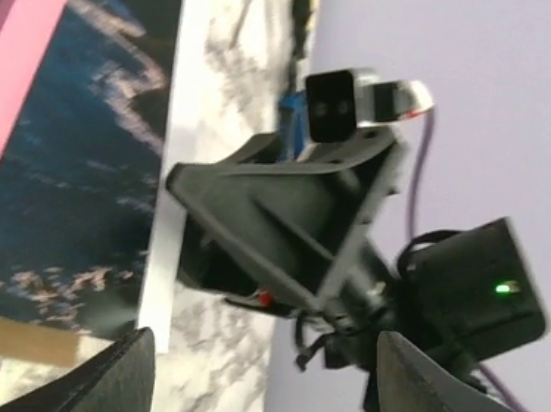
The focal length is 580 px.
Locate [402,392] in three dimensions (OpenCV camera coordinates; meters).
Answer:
(0.024, 0.036, 0.107)

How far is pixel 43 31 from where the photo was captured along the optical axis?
8.56 inches

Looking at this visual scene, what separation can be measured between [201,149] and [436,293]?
0.217 meters

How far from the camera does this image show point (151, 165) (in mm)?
271

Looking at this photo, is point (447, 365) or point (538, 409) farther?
point (538, 409)

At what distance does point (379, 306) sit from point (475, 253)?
0.059 m

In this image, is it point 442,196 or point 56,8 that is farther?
point 442,196

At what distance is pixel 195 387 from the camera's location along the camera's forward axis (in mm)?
478

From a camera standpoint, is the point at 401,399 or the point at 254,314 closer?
the point at 401,399

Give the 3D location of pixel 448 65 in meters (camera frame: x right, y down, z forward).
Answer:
(0.229, -0.184, 0.778)

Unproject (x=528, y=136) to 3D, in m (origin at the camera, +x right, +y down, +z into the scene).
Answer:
(0.322, -0.088, 0.737)

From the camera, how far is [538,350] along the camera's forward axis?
682 millimetres

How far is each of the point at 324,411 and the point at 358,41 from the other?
0.501m

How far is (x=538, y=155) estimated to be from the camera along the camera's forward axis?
730 millimetres

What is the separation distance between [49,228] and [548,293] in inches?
25.12

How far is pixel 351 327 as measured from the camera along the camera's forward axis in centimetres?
31.3

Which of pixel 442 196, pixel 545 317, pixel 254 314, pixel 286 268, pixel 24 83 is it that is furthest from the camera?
pixel 442 196

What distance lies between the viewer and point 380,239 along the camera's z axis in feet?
2.462

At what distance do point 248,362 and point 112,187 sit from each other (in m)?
0.427

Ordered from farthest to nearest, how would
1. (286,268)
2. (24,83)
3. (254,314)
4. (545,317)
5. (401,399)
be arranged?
1. (254,314)
2. (545,317)
3. (286,268)
4. (24,83)
5. (401,399)

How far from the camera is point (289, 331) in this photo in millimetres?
754

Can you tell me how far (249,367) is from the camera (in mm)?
644

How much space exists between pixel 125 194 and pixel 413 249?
173mm
